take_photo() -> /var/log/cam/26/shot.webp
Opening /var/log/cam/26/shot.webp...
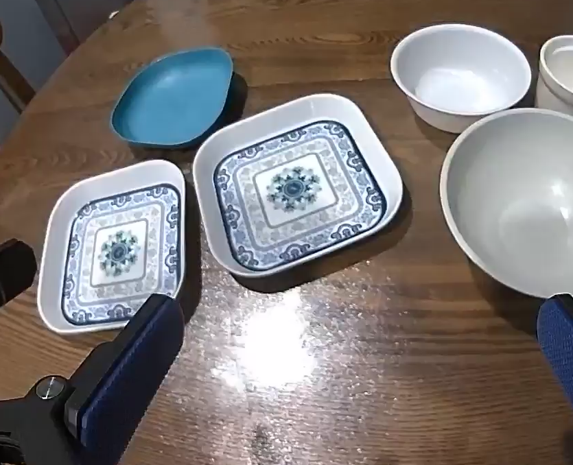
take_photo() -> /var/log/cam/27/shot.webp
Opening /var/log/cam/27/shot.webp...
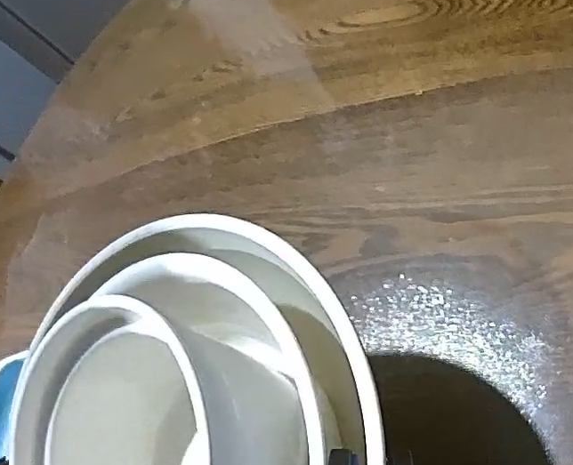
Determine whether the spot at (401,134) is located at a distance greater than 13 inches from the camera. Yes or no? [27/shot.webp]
No
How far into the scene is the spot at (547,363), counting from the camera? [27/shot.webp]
6.5 inches or so.
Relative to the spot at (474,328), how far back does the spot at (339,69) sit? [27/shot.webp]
About 4.3 inches.
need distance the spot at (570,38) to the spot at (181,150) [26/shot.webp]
My estimate is 14.0 inches.
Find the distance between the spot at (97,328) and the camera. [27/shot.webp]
Roughly 5.6 inches.
